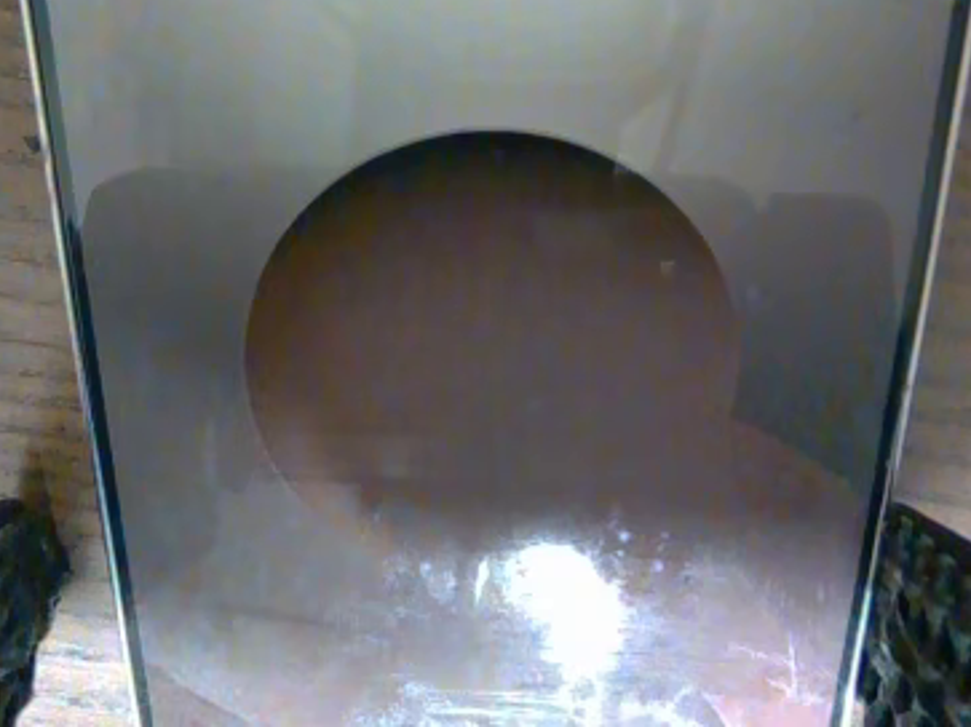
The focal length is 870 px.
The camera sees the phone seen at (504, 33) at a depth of 77 mm.
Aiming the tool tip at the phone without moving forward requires 5 mm to the right and 55 mm up.
